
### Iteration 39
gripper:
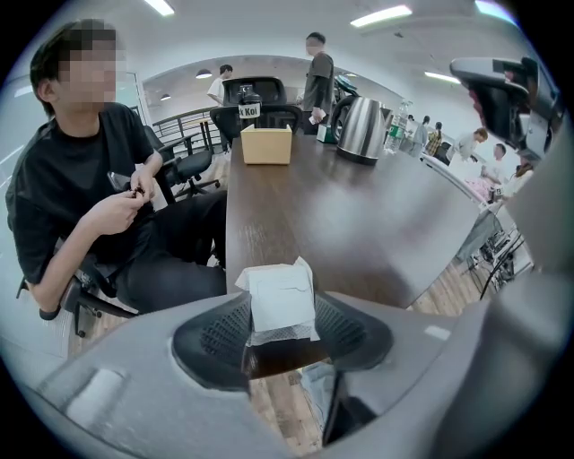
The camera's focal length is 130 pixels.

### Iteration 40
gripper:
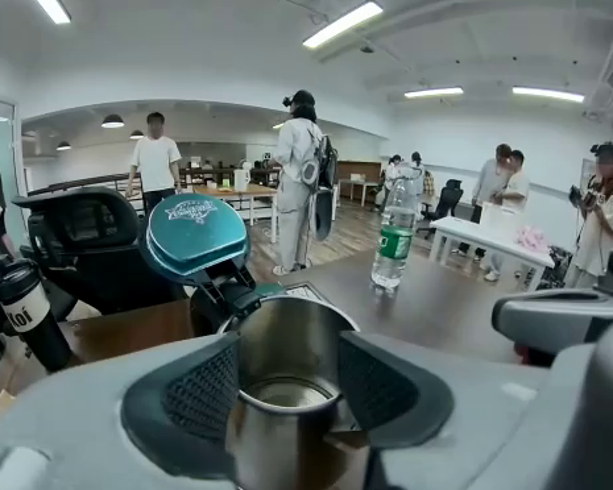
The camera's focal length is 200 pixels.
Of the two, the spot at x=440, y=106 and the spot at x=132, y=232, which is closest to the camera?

spot at x=132, y=232

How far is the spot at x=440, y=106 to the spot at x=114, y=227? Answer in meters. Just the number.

6.168

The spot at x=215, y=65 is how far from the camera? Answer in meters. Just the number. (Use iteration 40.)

2.342

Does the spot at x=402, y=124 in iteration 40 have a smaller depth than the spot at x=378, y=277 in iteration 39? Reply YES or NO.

NO

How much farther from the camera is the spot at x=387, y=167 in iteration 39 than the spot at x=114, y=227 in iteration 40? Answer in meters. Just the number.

0.087

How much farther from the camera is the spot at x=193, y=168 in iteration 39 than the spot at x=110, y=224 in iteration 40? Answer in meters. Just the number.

0.731

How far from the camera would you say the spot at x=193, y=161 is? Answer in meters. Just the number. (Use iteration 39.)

1.101

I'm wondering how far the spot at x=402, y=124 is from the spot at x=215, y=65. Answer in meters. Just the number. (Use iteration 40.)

4.732

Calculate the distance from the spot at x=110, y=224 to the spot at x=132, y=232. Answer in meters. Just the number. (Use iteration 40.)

0.052

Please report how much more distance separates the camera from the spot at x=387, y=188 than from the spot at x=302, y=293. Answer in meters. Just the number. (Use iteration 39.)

0.183

